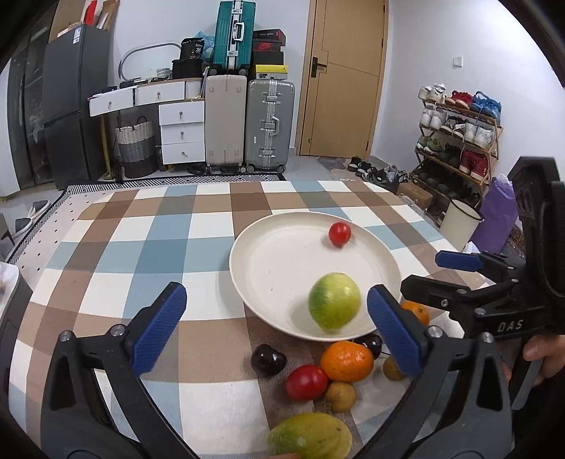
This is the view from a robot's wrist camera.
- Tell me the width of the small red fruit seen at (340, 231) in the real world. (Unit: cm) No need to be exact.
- 3 cm
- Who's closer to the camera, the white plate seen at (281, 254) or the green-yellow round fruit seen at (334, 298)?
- the green-yellow round fruit
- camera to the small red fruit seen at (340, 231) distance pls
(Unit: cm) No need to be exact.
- 29 cm
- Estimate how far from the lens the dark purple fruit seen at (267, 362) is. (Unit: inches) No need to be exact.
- 6 in
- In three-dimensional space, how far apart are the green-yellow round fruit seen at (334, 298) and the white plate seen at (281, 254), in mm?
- 118 mm
